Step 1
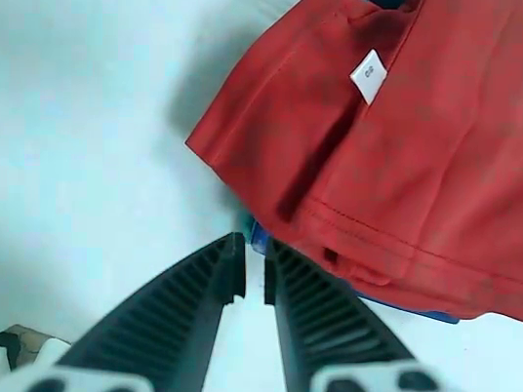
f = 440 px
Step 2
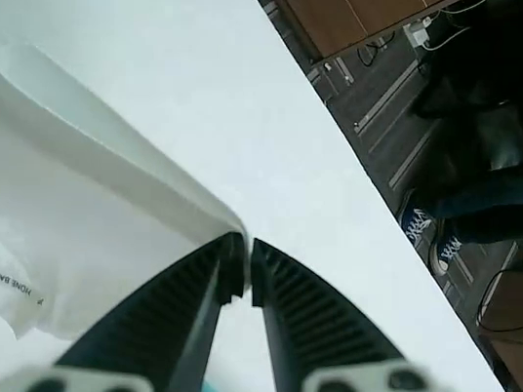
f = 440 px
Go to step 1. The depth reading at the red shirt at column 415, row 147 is 18.7cm.
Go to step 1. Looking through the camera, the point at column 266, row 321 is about 25.0cm away.
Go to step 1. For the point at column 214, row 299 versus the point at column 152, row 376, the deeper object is the point at column 214, row 299.
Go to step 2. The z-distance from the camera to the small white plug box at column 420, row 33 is 155.3cm.
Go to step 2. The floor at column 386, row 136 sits 146.5cm from the camera.
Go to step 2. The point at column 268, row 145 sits 37.6cm from the camera.
